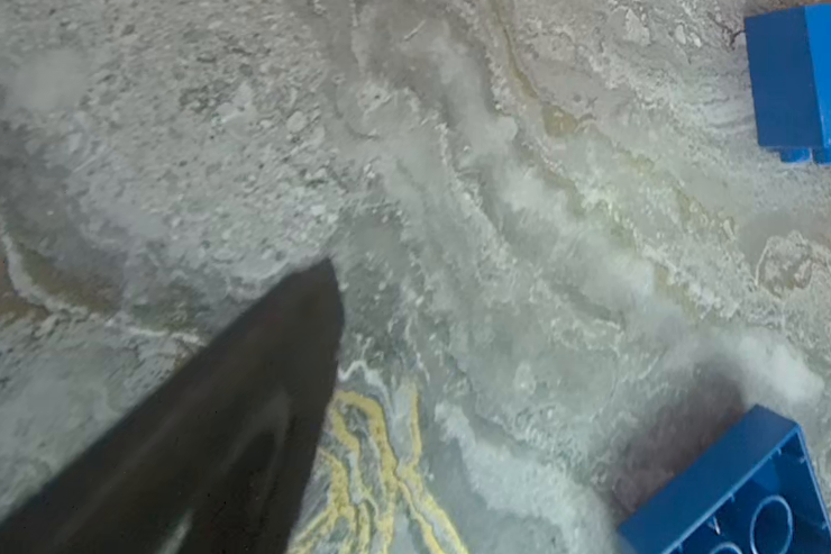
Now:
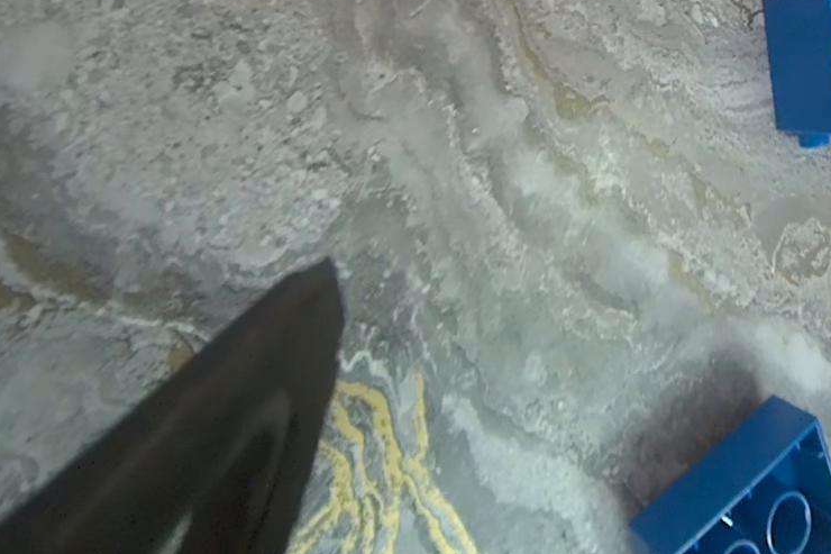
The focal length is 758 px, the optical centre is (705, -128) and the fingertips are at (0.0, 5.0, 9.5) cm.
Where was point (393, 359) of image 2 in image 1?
[388, 368]
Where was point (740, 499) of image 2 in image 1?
[723, 502]
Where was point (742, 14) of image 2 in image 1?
[724, 34]
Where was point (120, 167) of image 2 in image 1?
[129, 185]
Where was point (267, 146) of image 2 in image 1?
[268, 164]
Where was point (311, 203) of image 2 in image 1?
[310, 219]
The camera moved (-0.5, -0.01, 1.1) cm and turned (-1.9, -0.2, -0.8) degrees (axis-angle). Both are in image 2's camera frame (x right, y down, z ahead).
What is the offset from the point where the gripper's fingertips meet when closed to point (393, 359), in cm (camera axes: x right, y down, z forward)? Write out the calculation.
In image 1: (388, 368)
Lens distortion: small
Without the rotation = (388, 368) rotated by (1.9, 0.2, 0.8) degrees = (391, 328)
Disparity in y = 328 - 359 = -31 px
Pixels from centre = 328 - (-128) = 456 px
Depth = (focal length * move down - pixels from centre * move ahead) / disparity = (758 * (-0.01) - 456 * 1.1) / (-31) = (-7.58 - 501.6) / (-31) = -509.18 / (-31) = 16.4 cm
Right of the camera: about -6.8 cm
Down from the camera: about 9.8 cm
Offset = (right, down, depth) - fingertips = (-6.8, 9.8, 16.4) - (0.0, 5.0, 9.5) = (-6.8, 4.8, 6.9) cm
Is that point where the fingertips would close? no
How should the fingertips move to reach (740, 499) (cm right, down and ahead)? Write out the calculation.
In image 1: (723, 502)
Lens distortion: small
Without the rotation = (723, 502) rotated by (1.9, 0.2, 0.8) degrees = (717, 461)
Disparity in y = 461 - 499 = -38 px
Pixels from centre = 461 - (-128) = 589 px
Depth = (focal length * move down - pixels from centre * move ahead) / disparity = (758 * (-0.01) - 589 * 1.1) / (-38) = (-7.58 - 647.9) / (-38) = -655.48 / (-38) = 17.2 cm
Right of the camera: about 0.8 cm
Down from the camera: about 13.3 cm
Offset = (right, down, depth) - fingertips = (0.8, 13.3, 17.2) - (0.0, 5.0, 9.5) = (0.8, 8.3, 7.7) cm
Is that point where the fingertips would close? no
